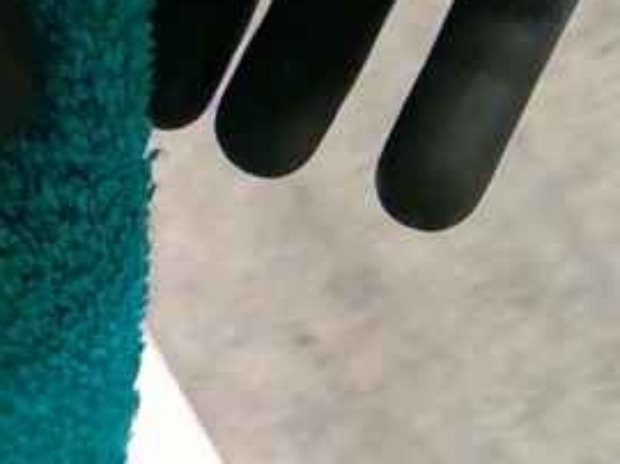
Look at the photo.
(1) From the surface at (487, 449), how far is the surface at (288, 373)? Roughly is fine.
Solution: roughly 14cm
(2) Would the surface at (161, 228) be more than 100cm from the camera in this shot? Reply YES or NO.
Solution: NO
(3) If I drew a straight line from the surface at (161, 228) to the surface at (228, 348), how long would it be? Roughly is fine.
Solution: roughly 10cm
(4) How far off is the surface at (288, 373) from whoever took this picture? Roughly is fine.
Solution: roughly 66cm
